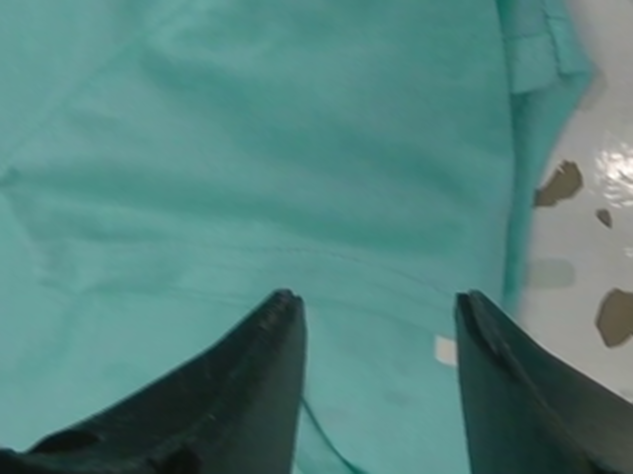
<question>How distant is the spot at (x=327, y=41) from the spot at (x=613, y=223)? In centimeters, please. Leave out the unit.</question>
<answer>10.0</answer>
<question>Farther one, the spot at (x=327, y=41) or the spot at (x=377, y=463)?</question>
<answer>spot at (x=377, y=463)</answer>
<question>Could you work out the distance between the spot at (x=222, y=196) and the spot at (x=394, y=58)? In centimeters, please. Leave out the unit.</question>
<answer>7.3</answer>
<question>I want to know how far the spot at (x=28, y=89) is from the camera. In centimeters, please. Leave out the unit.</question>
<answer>24.5</answer>
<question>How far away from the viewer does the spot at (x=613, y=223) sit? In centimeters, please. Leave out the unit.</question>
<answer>20.7</answer>
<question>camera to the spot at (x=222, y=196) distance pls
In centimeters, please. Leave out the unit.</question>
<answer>24.0</answer>
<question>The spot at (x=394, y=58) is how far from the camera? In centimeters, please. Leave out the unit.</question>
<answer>20.6</answer>
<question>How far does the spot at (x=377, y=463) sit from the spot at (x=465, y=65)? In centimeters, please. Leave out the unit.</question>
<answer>14.9</answer>
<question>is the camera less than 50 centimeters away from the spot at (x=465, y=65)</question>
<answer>Yes</answer>
